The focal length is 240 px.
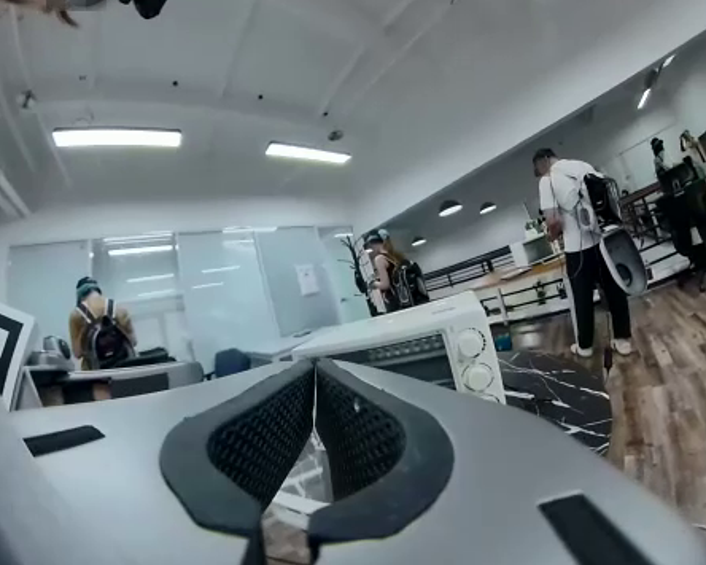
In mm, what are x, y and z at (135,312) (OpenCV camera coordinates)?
(-2493, 452, 2153)

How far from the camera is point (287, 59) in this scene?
194.8cm

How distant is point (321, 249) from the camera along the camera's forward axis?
396.8cm

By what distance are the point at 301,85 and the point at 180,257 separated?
2741mm

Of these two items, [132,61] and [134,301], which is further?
[134,301]

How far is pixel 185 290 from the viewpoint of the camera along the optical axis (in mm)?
2521

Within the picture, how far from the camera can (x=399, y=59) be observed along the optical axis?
2.277 metres

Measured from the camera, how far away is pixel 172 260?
2503 mm

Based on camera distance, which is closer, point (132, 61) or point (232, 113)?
point (132, 61)

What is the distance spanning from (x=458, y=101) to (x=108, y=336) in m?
4.489

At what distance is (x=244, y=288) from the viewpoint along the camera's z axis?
300.0 cm

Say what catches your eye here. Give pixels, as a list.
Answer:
- oven [412,350]

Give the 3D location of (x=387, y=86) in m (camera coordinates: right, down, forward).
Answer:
(0.573, -2.680, 2.706)

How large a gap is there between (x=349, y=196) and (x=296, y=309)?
2.410 meters

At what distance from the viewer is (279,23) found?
1470 millimetres

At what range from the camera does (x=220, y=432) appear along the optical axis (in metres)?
0.059

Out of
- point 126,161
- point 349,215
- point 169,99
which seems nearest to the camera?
point 169,99

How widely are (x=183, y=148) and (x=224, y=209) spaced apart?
3.426 feet
